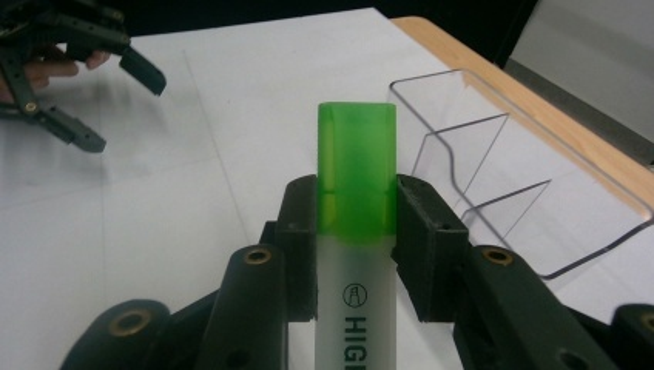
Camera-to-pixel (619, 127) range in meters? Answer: 1.291m
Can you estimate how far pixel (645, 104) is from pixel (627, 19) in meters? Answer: 0.309m
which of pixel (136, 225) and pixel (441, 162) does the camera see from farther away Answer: pixel (136, 225)
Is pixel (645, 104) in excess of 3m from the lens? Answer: no
